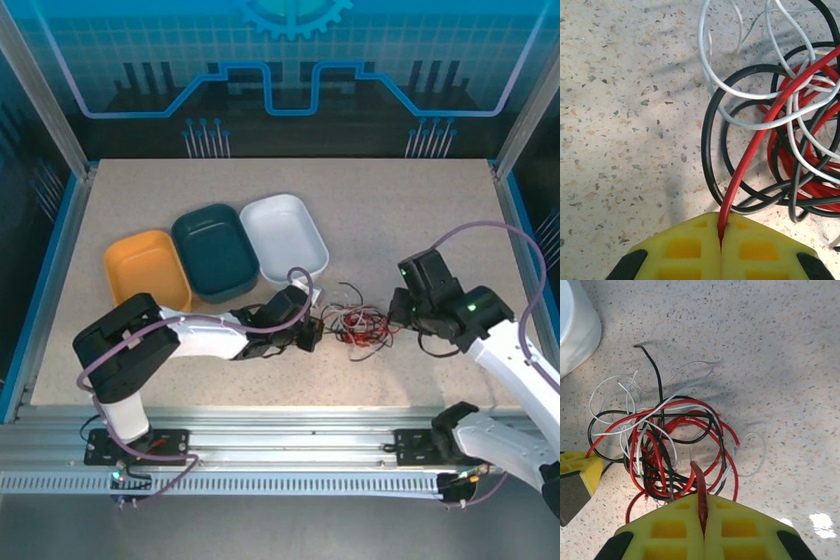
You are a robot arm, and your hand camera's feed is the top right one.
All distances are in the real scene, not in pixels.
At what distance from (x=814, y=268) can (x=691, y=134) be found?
85 millimetres

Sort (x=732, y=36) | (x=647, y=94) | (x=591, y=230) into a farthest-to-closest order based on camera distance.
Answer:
1. (x=732, y=36)
2. (x=647, y=94)
3. (x=591, y=230)

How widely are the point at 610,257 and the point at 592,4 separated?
0.122 m

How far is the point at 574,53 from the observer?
115 millimetres

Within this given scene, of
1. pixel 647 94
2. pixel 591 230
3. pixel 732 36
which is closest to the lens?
pixel 591 230

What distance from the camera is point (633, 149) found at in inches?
4.51

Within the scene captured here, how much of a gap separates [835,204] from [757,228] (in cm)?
5.2

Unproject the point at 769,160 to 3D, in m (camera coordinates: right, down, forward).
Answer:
(0.037, 0.011, 0.123)

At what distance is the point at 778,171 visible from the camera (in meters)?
0.122

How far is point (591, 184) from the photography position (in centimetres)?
10.6

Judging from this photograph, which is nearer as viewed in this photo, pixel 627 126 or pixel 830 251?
pixel 627 126

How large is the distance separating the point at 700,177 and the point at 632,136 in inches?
1.56

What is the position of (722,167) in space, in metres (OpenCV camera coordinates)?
(0.012, 0.015, 0.127)

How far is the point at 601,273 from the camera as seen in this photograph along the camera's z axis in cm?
10.0

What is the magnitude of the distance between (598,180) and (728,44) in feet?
0.350

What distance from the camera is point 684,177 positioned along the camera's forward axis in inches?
4.70

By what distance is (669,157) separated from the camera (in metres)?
0.119

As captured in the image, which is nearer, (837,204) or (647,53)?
(837,204)

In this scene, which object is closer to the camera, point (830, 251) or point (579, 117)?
point (579, 117)

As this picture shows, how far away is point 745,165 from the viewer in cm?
7.8

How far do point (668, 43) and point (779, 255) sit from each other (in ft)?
0.385

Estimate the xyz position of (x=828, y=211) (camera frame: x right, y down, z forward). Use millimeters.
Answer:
(65, 36, 113)

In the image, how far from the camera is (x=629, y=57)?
12.4cm
